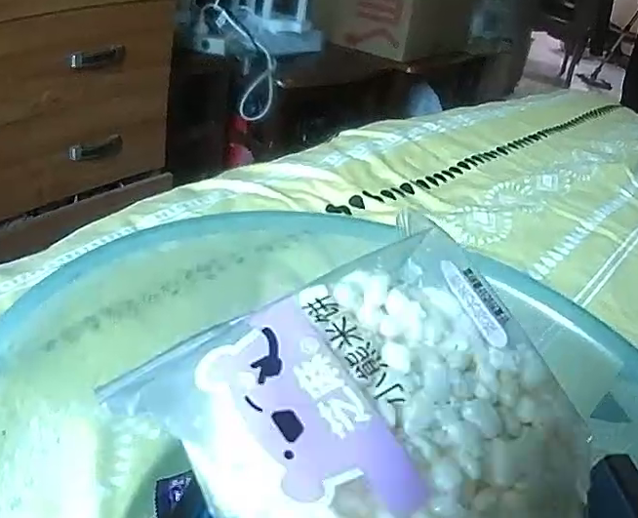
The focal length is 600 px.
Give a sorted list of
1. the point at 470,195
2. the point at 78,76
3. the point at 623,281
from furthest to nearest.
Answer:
the point at 78,76
the point at 470,195
the point at 623,281

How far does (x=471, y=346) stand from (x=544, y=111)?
102.5cm

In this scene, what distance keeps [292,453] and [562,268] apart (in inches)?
21.67

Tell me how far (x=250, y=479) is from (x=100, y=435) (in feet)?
0.841

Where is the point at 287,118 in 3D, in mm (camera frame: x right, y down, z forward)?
(-78, -322, 1352)

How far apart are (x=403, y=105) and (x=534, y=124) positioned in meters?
0.781

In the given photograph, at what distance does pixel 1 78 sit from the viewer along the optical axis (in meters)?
0.864

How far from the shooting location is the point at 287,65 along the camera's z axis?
1371 mm

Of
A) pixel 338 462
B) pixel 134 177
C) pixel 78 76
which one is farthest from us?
pixel 134 177

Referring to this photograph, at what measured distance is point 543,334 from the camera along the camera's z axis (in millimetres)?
325

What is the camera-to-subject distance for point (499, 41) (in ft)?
6.403

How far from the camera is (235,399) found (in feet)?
0.319

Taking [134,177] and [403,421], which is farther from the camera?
[134,177]

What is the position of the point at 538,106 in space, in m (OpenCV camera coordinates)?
(0.398, -0.291, 1.038)

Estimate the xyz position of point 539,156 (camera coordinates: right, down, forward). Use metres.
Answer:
(0.321, -0.157, 0.834)

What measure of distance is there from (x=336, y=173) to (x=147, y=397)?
1.835 ft

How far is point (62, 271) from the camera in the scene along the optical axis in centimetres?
25.1

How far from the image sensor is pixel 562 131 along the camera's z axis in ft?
3.111

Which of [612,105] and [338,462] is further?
[612,105]

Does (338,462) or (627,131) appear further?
(627,131)

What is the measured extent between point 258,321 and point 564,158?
2.773ft

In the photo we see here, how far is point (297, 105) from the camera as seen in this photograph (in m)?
1.359

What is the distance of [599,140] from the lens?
95.8 cm
